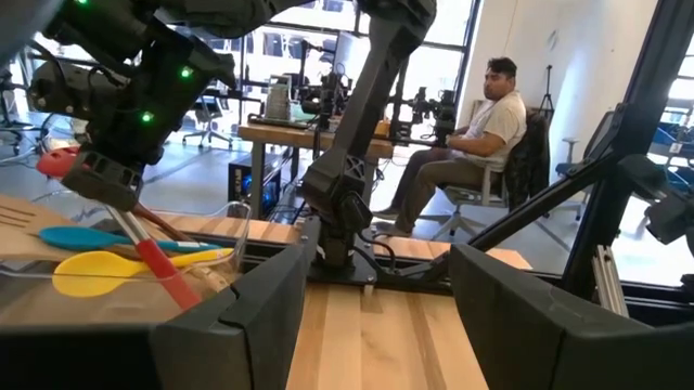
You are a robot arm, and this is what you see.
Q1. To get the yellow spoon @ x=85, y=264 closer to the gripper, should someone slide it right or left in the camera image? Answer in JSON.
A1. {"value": "right"}

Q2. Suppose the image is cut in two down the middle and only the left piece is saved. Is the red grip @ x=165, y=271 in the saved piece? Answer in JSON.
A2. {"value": "yes"}

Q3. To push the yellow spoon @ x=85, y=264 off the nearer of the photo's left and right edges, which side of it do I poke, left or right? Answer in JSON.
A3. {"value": "right"}

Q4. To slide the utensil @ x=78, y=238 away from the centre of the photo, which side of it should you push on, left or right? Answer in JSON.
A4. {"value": "right"}

